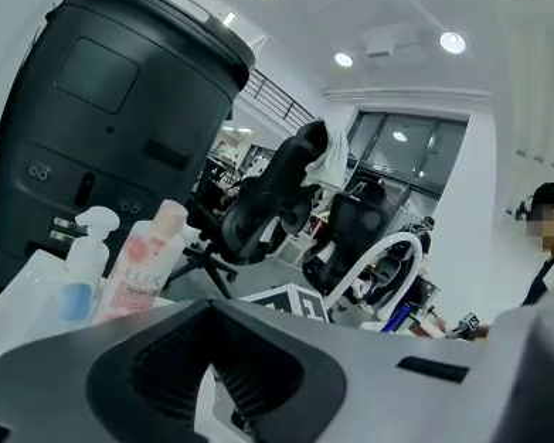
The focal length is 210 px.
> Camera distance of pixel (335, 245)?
I'd estimate 161.5 centimetres.
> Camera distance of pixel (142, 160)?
I'd estimate 40.2 centimetres.
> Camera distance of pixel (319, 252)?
I'd estimate 168.0 centimetres.
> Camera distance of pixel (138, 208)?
I'd estimate 45.0 centimetres.
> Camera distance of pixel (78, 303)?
I'd estimate 17.9 centimetres.
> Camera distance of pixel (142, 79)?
I'd estimate 32.2 centimetres.
